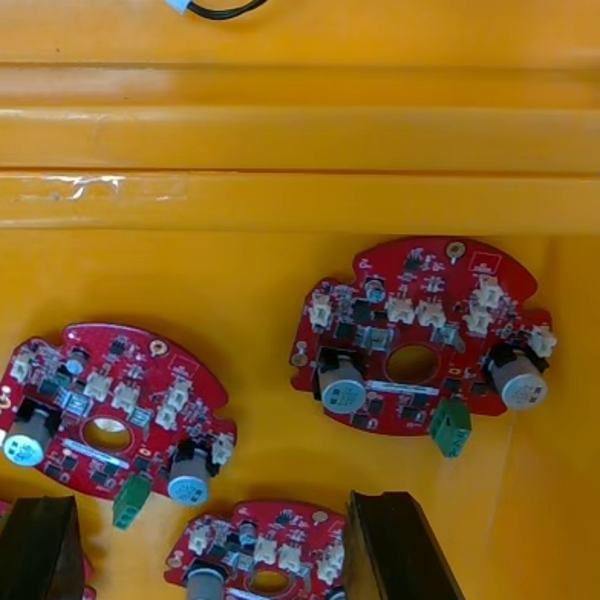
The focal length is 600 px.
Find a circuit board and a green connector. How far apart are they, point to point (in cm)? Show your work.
Circuit board: at (412, 325), depth ≈ 21.6 cm
Green connector: at (450, 426), depth ≈ 22.4 cm
Offset across the image ≈ 4.3 cm
Depth offset = 22.4 - 21.6 = 0.8 cm
Distance = √(offset across the image² + depth offset²) = √(4.3² + 0.8²) = 4.4 cm
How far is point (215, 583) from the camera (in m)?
0.251
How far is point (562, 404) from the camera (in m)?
0.212
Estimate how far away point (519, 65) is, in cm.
19.7
